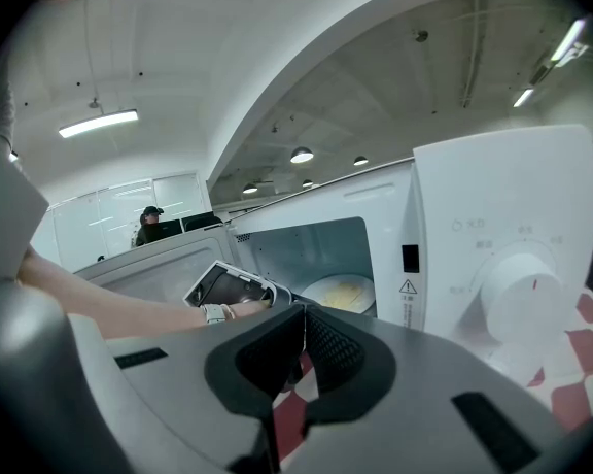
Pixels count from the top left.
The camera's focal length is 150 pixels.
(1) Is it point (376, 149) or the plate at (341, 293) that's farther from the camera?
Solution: Point (376, 149)
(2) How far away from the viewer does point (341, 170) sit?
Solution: 515cm
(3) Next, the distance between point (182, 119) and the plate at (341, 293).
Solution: 399cm
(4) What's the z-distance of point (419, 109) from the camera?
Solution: 258cm
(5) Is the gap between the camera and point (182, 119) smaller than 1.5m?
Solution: No
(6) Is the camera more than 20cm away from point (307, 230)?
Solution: Yes
